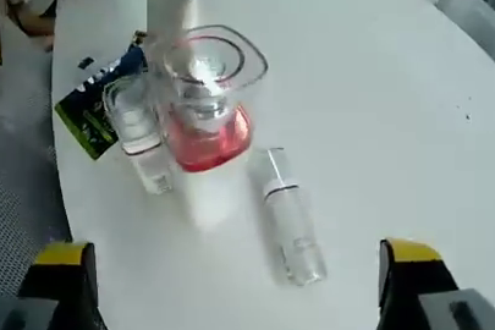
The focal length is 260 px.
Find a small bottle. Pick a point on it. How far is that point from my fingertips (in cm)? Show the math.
Where the fingertips would meet: at (260, 235), depth ≈ 12.8 cm
Small bottle: at (285, 209), depth ≈ 19.7 cm
Ahead = object depth − fingertip depth = 19.7 − 12.8 = 6.9 cm
Right of the fingertips ≈ 2.6 cm
Down from the fingertips ≈ 0.8 cm
Total distance = √(ahead² + right² + down²) = √(6.9² + 2.6² + 0.8²) = 7.4 cm
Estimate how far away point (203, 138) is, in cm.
10.7
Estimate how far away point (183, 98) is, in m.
0.094
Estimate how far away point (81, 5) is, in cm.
41.7
